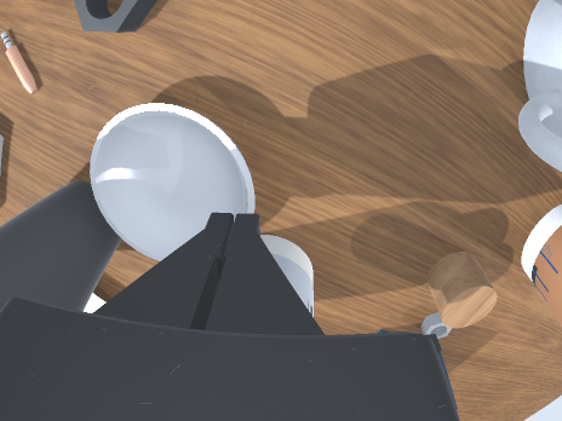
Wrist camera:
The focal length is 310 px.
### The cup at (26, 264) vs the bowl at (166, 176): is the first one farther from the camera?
no

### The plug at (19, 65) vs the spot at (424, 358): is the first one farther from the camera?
yes

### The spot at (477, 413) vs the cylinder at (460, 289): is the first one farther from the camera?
yes

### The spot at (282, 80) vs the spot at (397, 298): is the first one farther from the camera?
no

